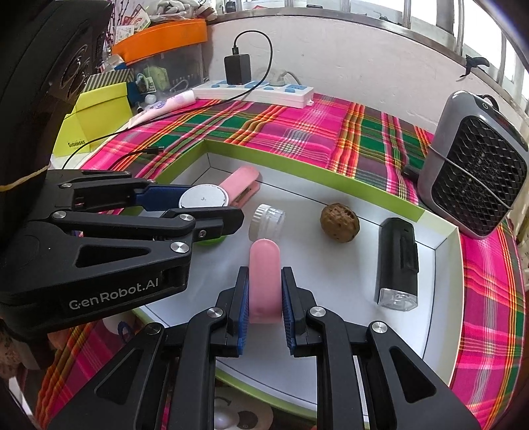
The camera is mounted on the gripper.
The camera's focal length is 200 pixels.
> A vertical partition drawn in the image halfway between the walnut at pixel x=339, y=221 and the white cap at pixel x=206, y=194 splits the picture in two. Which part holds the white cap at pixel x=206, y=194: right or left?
left
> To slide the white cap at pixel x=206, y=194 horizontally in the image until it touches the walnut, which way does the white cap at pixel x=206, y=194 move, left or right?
right
